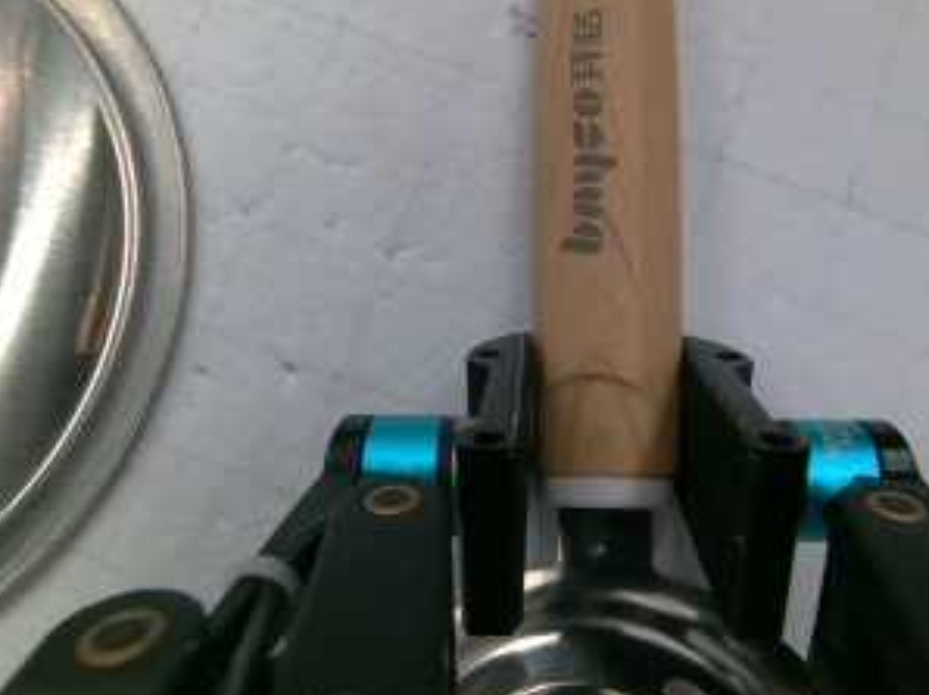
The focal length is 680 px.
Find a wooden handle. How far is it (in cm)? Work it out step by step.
Position in the image: (606, 306)
Edge pixels: (534, 233), (678, 233)
Span in pixels = 678 - 534 = 144 px
True span ≈ 1.9 cm
Distance from the camera = focal length · true span / span in pixels = 680 · 1.9 / 144 = 9.0 cm
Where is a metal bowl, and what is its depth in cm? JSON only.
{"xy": [29, 172], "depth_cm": 11.1}
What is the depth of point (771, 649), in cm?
8.6
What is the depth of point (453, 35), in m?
0.121
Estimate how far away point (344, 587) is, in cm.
5.5
